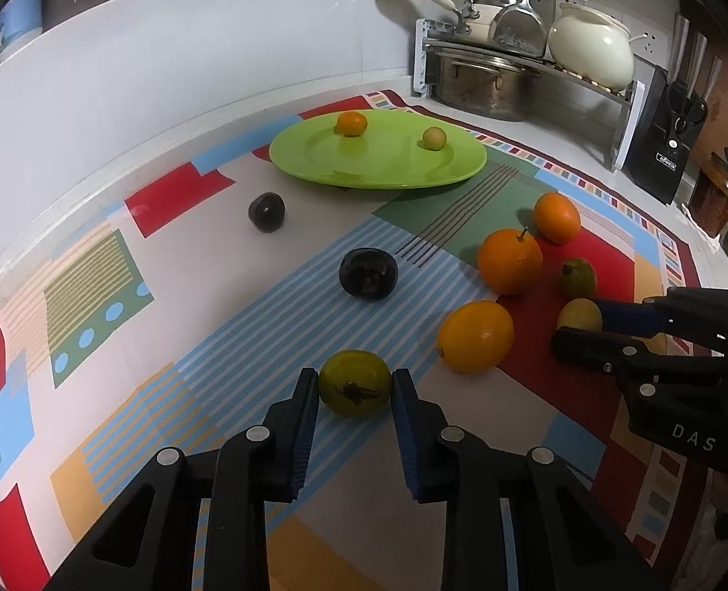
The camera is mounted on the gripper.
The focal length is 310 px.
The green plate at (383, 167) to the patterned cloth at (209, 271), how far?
17.9 cm
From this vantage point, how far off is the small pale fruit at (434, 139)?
28.2 cm
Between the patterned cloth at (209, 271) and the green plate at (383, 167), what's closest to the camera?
the patterned cloth
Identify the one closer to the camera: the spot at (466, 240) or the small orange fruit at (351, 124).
the spot at (466, 240)
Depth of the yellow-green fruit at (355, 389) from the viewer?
10.7 cm
